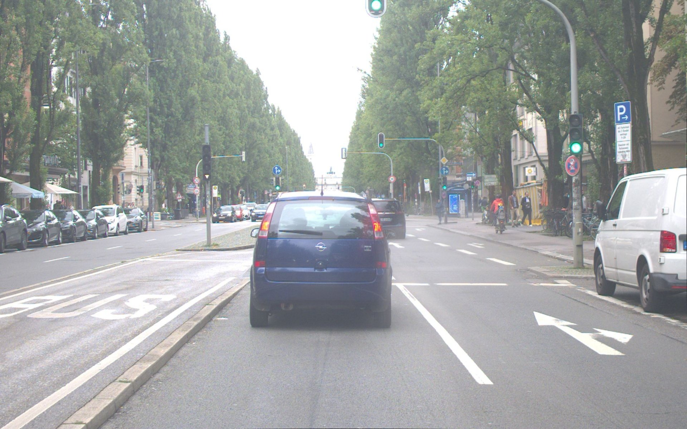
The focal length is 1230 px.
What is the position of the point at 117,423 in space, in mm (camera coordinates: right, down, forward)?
(-1507, 1431, 8276)

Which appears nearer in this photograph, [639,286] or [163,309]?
[163,309]

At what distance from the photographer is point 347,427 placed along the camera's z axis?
8.23 meters

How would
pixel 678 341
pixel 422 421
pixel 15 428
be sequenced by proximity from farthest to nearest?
pixel 678 341, pixel 422 421, pixel 15 428

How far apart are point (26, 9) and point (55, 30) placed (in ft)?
18.1

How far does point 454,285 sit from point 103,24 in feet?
170

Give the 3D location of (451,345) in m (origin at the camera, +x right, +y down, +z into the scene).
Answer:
(1.16, 1.42, 12.90)

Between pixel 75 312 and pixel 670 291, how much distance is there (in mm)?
7676

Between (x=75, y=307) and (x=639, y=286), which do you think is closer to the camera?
(x=75, y=307)

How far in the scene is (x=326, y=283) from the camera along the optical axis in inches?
537

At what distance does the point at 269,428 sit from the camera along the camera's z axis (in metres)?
8.15

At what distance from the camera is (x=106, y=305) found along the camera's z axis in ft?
53.4

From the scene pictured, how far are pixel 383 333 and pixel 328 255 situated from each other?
117cm

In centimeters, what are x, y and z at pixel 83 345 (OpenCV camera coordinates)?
(-253, 132, 1201)

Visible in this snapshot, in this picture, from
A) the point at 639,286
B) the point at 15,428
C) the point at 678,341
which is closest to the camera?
the point at 15,428

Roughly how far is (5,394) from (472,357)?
476cm

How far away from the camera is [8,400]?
28.3 ft

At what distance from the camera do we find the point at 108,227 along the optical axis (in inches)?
2287

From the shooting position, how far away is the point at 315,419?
27.7ft

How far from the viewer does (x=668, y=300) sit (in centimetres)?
1627

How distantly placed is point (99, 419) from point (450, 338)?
248 inches

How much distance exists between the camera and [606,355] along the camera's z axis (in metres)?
11.9

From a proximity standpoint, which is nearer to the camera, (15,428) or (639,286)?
(15,428)
